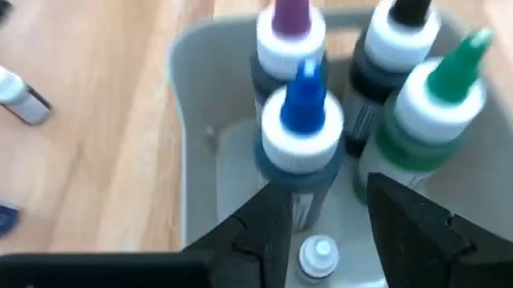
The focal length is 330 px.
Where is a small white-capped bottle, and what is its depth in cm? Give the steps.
Location: (319, 256)
Opposite edges: (319, 235), (319, 279)
Size in pixels = 279 - 235 = 44 px
True size: about 2.0 cm
Depth = focal length * true size / size in pixels = 330 * 2.0 / 44 = 15.0 cm
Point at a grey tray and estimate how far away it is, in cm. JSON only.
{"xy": [190, 178], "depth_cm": 15.0}
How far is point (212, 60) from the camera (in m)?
0.161
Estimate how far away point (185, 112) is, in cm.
15.6
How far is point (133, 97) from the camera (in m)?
0.229
